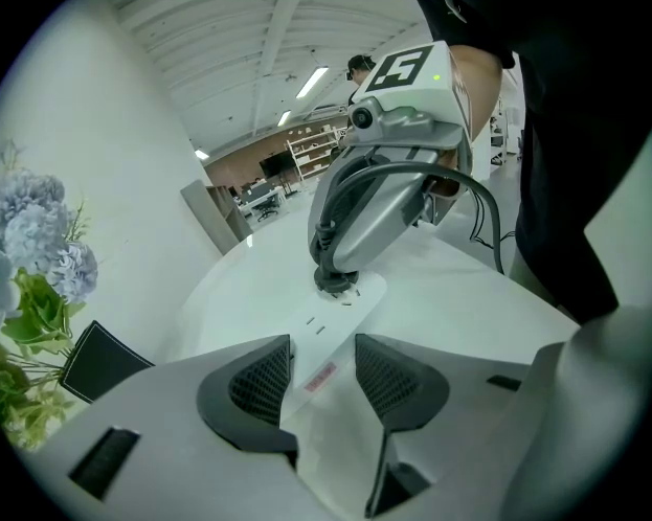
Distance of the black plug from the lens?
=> 11.7 cm
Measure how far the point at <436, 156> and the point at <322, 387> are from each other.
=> 18.9 cm
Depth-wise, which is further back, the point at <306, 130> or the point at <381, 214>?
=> the point at <306, 130>
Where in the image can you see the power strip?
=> <329, 330>
